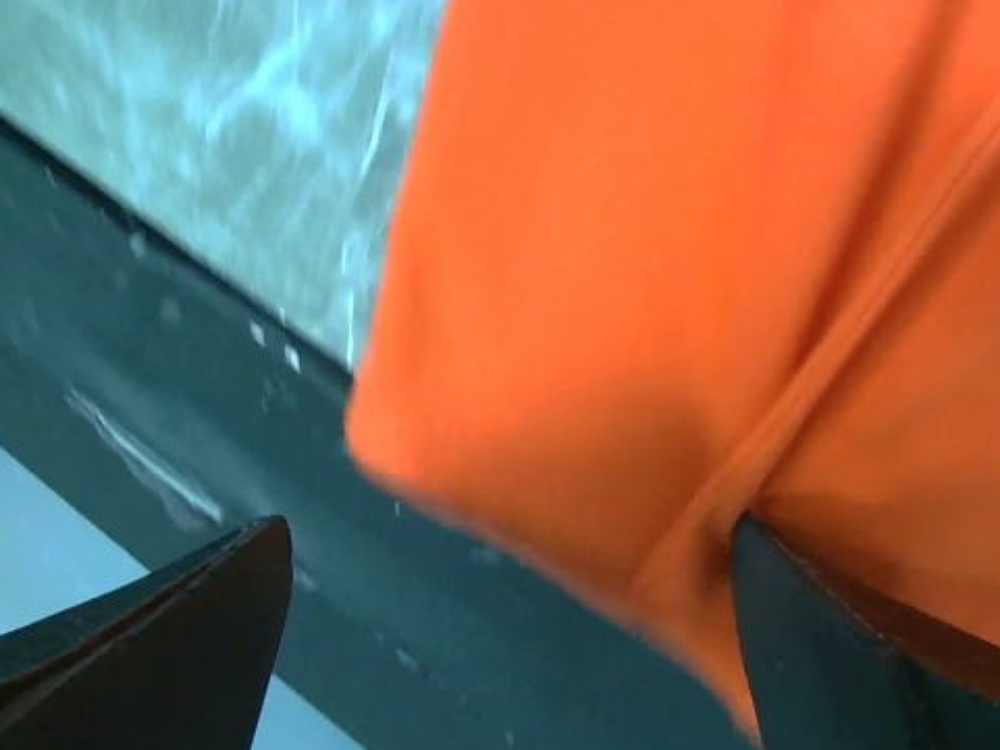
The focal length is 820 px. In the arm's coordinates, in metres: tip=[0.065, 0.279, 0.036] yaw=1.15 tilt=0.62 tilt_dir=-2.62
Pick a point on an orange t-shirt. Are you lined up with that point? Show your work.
Orange t-shirt: at (795, 233)
Going straight down, the gripper lands at: (539, 507)
Error right in the image ~ 0.038 m
Error up in the image ~ 0.057 m
Image right, in the arm's axes = (cos(yaw), sin(yaw)) = (cos(1.15), sin(1.15)) = (0.408, 0.913)
Image up, in the arm's axes = (-sin(yaw), cos(yaw)) = (-0.913, 0.408)
Move = error right * image right + error up * image up = 0.038 * (0.408, 0.913) + 0.057 * (-0.913, 0.408) = (-0.037, 0.058) m
New position = tip + move = (0.065, 0.279) + (-0.037, 0.058) = (0.028, 0.337) m
Distance to move = sqrt((-0.037)**2 + 0.058**2) = 0.069 m
Lined up (within 0.02 m)? 0.069 >= 0.02, so no
